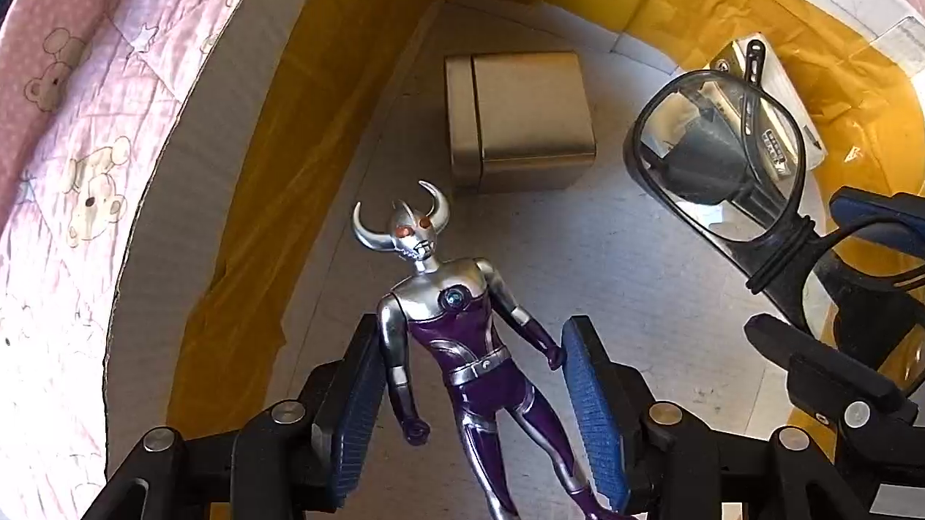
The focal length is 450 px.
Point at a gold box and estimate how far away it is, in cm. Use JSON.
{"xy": [520, 119], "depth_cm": 15.6}
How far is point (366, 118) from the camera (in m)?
0.180
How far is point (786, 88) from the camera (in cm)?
12.9
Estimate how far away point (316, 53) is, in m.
0.121
